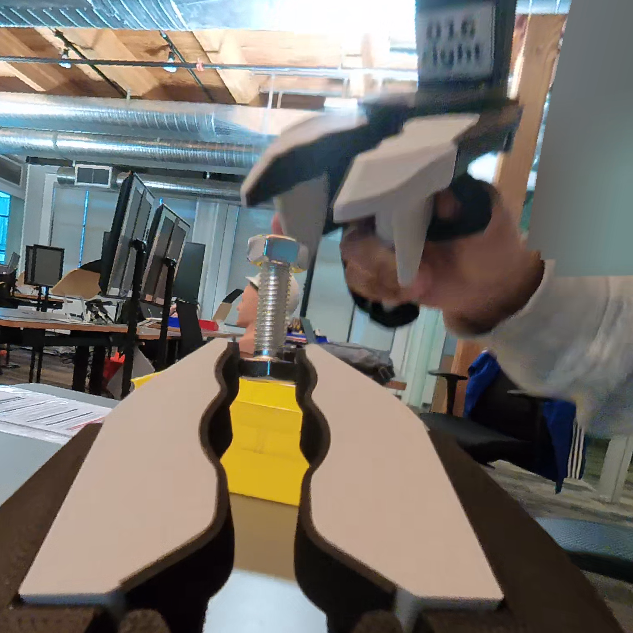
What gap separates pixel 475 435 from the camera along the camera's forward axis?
2.199 metres

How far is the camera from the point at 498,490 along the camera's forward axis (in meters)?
0.079

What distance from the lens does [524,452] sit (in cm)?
224.3

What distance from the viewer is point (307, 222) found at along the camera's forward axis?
23.5 centimetres

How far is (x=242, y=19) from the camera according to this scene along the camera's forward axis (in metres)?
2.914

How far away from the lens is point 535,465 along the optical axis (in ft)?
7.370

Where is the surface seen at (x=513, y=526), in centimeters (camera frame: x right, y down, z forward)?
(3.1, 3.4, 7.2)

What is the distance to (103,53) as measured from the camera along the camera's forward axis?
482.9 cm

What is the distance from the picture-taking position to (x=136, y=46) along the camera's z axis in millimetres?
4865

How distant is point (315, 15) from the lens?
111.18 inches

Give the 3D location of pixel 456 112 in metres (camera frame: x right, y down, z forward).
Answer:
(0.061, -0.088, 0.232)
